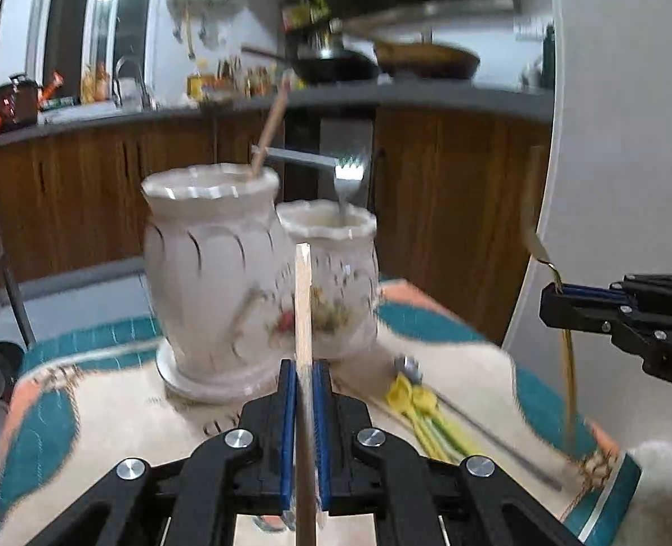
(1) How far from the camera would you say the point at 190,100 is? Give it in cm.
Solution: roughly 137.4 centimeters
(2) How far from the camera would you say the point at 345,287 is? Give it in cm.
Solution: roughly 23.6 centimeters
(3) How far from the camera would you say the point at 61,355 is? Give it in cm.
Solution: roughly 21.8 centimeters
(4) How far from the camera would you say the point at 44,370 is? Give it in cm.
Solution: roughly 20.2 centimeters
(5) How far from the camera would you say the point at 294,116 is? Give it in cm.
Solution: roughly 93.8 centimeters
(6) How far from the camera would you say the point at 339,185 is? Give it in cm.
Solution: roughly 28.2 centimeters
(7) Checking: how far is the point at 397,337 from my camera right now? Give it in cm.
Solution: roughly 32.8 centimeters
